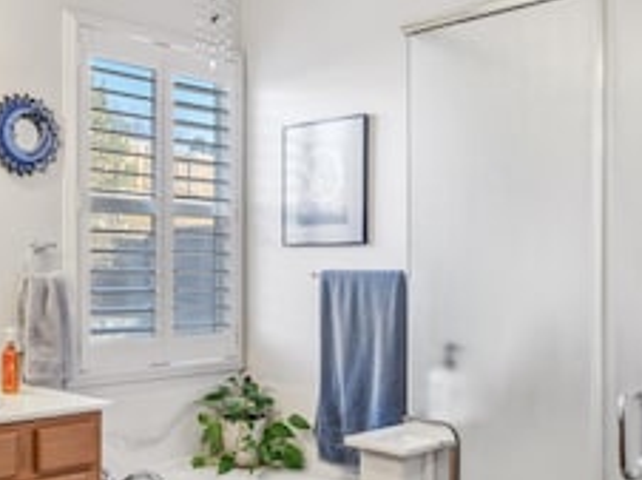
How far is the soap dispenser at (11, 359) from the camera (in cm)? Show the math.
Edge pixels: (10, 331), (10, 395)
Physical size: about 21.6 cm
Size in the image = 395 - 331 = 64 px
Focal length: about 840 px
Depth = focal length * physical size / size in the image = 840 * 21.6 / 64 = 283.5 cm
